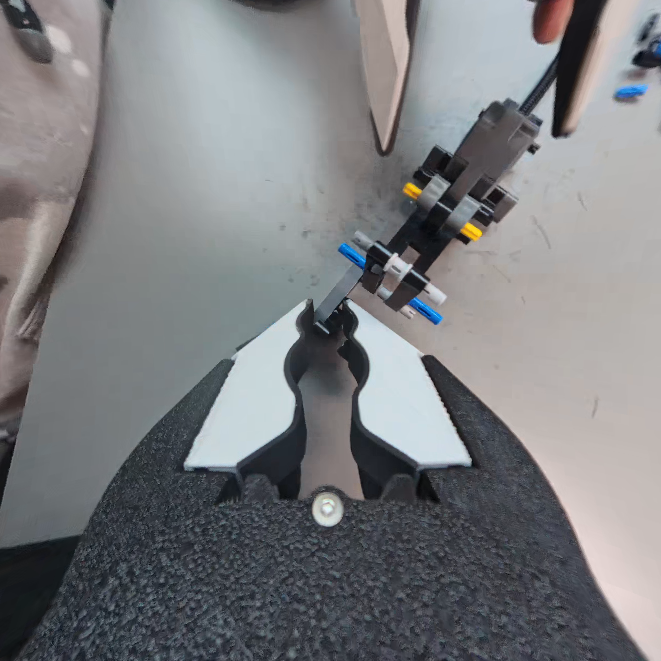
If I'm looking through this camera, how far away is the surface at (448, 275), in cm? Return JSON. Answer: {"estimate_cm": 17}
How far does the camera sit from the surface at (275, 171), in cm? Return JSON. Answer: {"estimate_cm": 17}
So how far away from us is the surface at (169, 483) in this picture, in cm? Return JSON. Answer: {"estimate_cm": 6}
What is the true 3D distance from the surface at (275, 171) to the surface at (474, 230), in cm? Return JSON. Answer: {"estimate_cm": 12}
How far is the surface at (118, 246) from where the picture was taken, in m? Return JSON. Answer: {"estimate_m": 0.16}
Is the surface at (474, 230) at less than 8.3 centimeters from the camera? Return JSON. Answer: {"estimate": false}
